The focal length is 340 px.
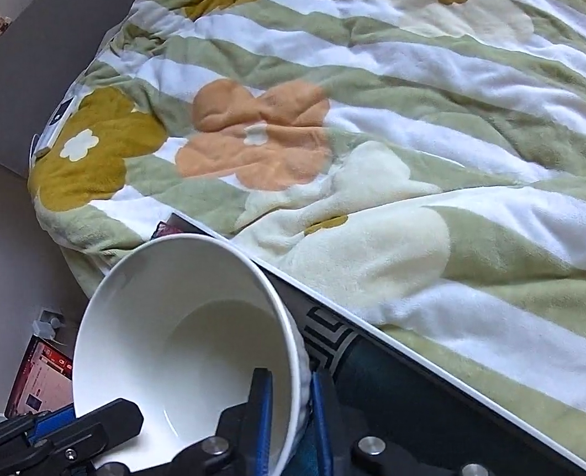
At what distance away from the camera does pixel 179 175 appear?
46.1 centimetres

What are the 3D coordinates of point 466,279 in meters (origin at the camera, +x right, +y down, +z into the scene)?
(0.156, 0.033, 0.276)

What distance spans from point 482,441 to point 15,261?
1076 millimetres

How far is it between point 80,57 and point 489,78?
869 millimetres

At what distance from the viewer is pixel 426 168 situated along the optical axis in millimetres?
363

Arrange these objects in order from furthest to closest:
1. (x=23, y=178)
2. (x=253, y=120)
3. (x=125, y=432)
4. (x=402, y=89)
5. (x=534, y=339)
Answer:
(x=23, y=178), (x=253, y=120), (x=402, y=89), (x=534, y=339), (x=125, y=432)

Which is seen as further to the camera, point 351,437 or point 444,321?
point 444,321

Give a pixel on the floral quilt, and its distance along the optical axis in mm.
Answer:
(399,151), 388 mm

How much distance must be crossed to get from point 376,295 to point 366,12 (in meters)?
0.500

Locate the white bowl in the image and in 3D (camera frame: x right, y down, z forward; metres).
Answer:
(189, 344), at (-0.050, 0.050, 0.151)

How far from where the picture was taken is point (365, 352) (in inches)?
4.82

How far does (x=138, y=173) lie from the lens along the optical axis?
468 millimetres

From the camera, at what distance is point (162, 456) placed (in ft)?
0.415

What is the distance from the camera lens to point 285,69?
50.8 cm

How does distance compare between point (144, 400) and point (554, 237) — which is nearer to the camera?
point (144, 400)

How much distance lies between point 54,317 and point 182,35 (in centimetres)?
92.0

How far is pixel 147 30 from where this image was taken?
24.00 inches

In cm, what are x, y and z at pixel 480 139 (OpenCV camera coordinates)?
(22.3, -12.7, 35.6)

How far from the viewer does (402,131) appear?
40.0 centimetres
